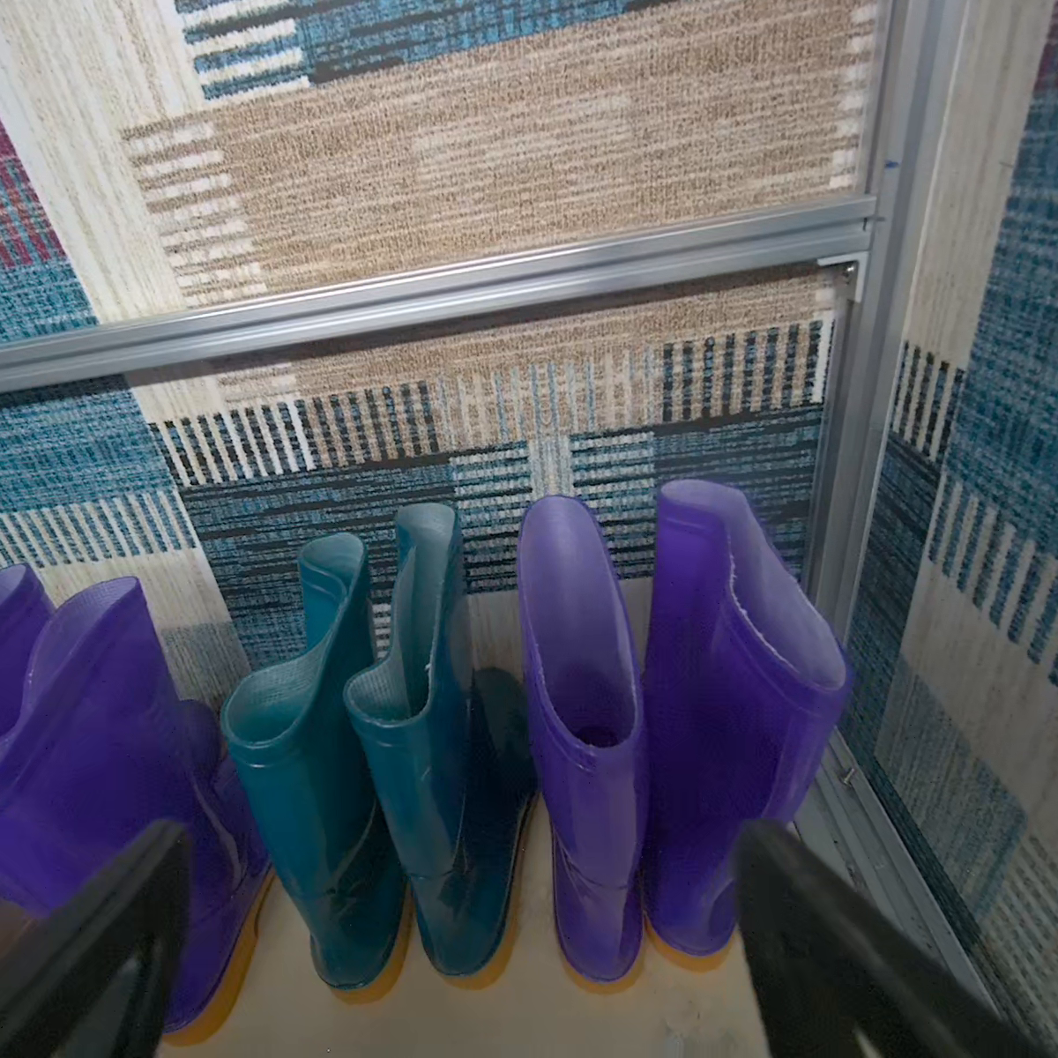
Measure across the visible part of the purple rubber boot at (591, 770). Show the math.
Physical span ≈ 28.5 cm
Edges: (562, 497), (614, 987)
Apparent span = √((614 - 562)² + (987 - 497)²) = 493 px
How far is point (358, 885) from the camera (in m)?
0.368
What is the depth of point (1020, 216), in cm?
29.6
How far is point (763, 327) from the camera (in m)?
0.441
